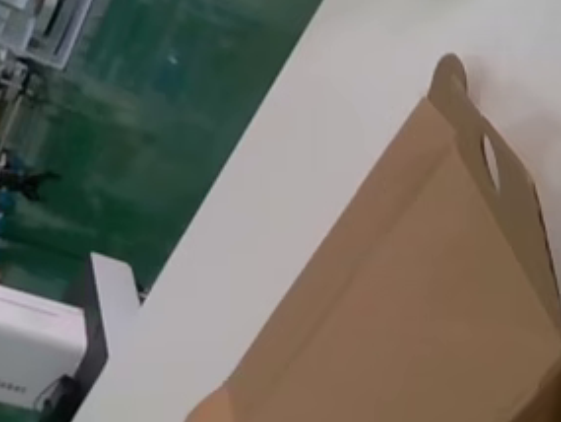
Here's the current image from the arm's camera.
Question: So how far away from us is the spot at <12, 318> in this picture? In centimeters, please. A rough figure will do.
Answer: I'd estimate 215 cm.

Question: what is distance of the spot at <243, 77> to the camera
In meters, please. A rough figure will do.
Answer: Close to 2.92 m.

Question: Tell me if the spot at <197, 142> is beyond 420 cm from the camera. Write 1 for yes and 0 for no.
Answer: 0

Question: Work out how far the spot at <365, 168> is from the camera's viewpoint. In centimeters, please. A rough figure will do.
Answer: Approximately 47 cm.

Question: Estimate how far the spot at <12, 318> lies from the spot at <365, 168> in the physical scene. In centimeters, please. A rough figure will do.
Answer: The distance is about 190 cm.

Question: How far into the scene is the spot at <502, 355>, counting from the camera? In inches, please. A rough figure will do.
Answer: I'd say 11 in.

